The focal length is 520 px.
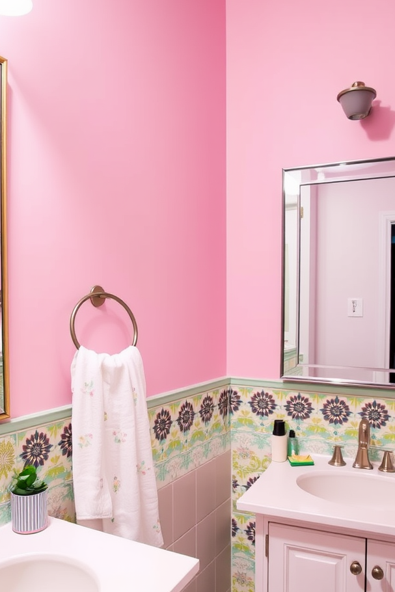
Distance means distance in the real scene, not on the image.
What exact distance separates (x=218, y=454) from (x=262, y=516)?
1.40 feet

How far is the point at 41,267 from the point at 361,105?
1215 millimetres

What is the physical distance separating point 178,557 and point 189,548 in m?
0.81

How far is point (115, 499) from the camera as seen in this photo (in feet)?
4.11

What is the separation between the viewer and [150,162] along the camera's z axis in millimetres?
1642

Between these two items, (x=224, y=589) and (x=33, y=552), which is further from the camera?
(x=224, y=589)

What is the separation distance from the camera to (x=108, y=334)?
1.42m

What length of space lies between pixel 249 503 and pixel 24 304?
89 cm

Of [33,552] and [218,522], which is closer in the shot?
[33,552]

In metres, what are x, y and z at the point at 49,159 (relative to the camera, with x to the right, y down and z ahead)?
(-0.35, -0.32, 1.25)

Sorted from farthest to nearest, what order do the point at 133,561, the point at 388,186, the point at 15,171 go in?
the point at 388,186 → the point at 15,171 → the point at 133,561

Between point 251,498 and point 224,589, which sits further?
point 224,589

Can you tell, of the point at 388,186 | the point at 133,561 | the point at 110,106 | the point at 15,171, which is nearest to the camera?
the point at 133,561

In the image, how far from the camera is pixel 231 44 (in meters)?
2.15

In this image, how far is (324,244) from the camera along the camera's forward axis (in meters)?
1.92

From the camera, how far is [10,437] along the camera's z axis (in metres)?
1.09

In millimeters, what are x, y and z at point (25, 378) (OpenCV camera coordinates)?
(-390, 190, 1145)

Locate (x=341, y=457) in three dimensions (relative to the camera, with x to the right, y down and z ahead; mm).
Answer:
(522, 586, 1826)

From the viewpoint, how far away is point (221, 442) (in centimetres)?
199

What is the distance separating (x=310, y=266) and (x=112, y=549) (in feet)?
4.19

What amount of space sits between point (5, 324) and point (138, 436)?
45 centimetres

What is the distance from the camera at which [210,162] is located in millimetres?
2017

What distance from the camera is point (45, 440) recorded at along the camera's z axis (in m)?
1.18
